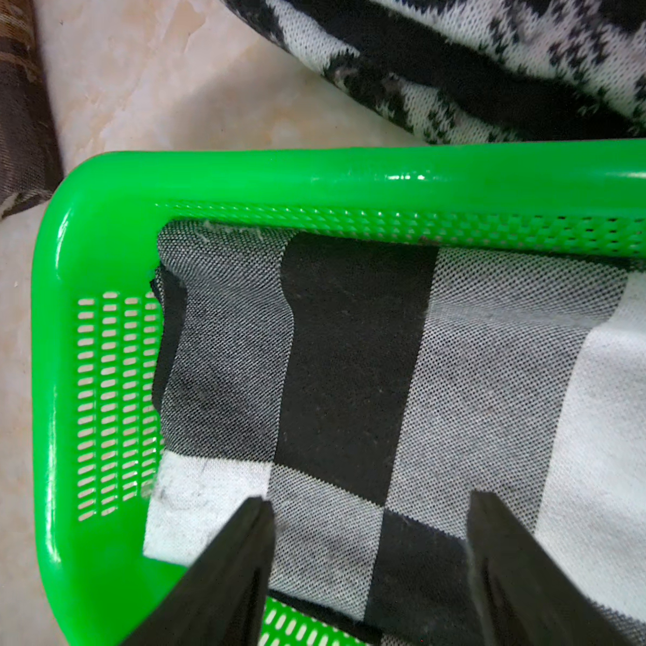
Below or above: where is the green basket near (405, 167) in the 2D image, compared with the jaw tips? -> Above.
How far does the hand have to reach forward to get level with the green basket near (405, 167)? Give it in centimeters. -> 7.0 cm.
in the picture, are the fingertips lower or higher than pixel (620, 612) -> Higher.
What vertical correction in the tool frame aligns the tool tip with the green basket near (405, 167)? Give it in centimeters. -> Up: 7.6 cm.
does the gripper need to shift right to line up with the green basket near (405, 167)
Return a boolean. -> True
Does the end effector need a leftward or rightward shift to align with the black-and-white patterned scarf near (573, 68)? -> Right.
